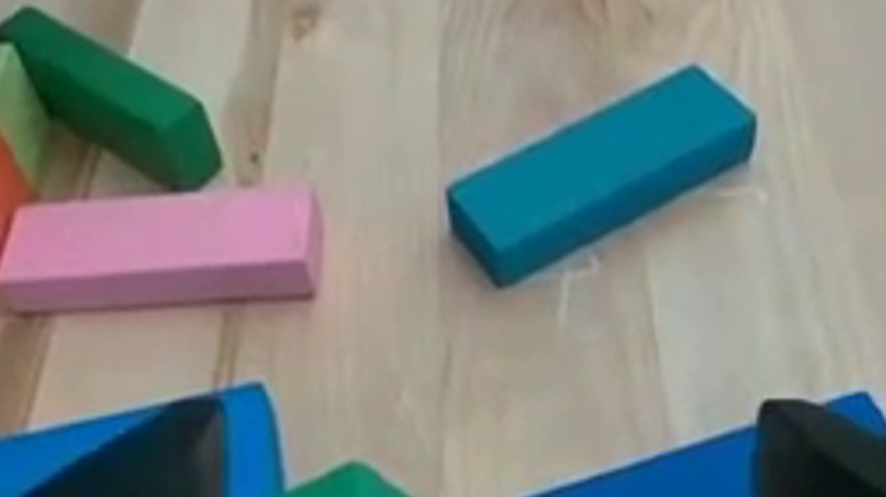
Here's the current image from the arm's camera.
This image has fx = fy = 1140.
If you stood in front of the camera, facing it, which way, right or left, would you turn your head to look straight at the pink bar?

right

If the camera pans right, does the pink bar leave the frame later or earlier than whatever is at the centre right now?

earlier

